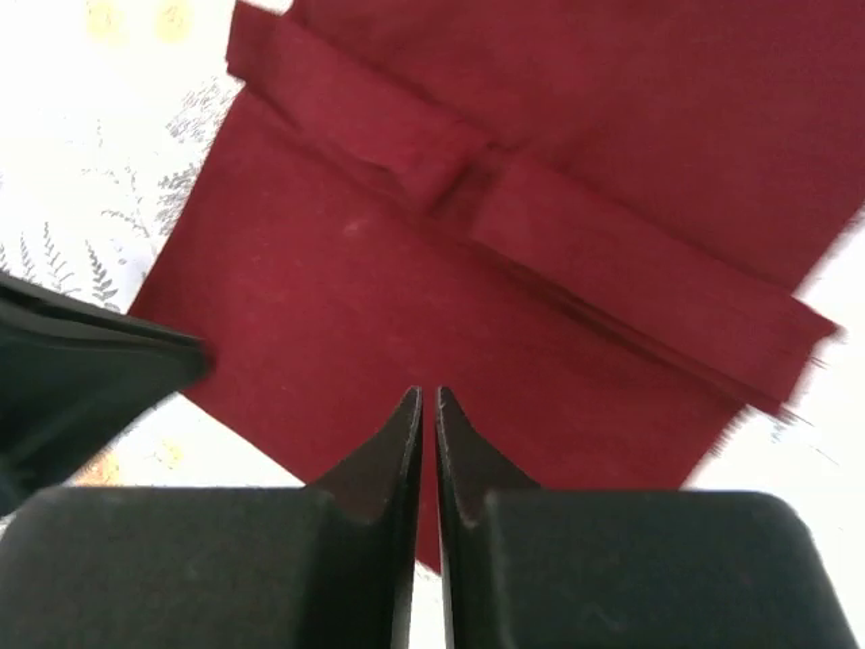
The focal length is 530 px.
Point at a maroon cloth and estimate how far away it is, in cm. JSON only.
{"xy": [557, 210], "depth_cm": 18.3}
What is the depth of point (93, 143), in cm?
26.9
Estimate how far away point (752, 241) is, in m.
0.180
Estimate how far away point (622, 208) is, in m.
0.180
